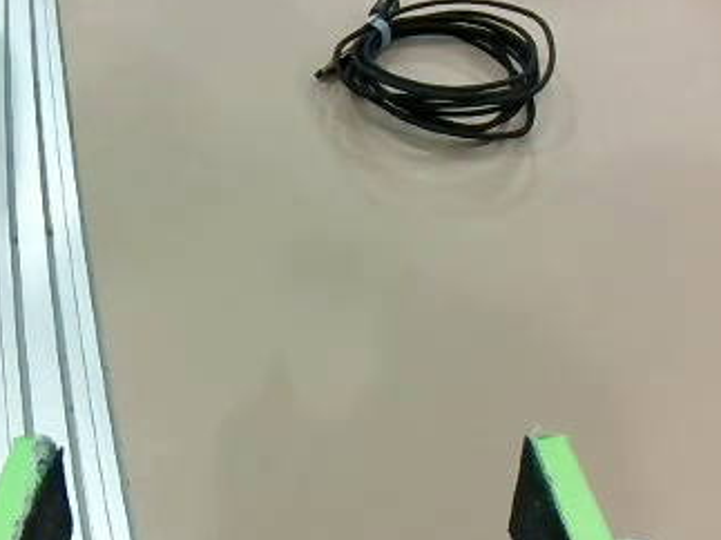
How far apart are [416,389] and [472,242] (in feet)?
0.326

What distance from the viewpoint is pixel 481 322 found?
1.347ft

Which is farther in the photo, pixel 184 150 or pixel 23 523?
pixel 184 150

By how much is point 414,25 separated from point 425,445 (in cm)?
31.0

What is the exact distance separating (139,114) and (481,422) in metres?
0.289

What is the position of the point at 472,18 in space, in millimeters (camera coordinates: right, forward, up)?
(81, 550, 176)

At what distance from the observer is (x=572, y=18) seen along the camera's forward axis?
1.925ft

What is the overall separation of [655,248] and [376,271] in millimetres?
164

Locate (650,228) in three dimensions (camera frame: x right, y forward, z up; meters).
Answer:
(0.172, 0.458, 0.024)

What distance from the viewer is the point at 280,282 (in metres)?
0.420

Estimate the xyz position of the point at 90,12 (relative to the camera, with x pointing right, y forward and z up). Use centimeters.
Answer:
(-20.2, 56.8, 19.7)

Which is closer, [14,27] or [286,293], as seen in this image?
[286,293]

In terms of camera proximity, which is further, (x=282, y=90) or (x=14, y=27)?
(x=14, y=27)

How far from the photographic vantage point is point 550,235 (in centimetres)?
44.9

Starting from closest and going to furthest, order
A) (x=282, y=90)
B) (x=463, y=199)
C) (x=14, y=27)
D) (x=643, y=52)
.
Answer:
(x=463, y=199), (x=282, y=90), (x=643, y=52), (x=14, y=27)

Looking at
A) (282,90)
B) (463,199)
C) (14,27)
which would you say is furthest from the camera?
(14,27)

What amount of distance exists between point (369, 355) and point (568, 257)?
13.0 centimetres

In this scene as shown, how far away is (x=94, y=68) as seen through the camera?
0.527 m

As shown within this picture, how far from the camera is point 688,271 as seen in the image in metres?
0.439

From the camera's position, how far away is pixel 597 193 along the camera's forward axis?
18.63 inches

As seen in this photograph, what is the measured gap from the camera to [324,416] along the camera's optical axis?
373mm

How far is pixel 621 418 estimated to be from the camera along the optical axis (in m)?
0.380

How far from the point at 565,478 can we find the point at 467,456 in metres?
0.248
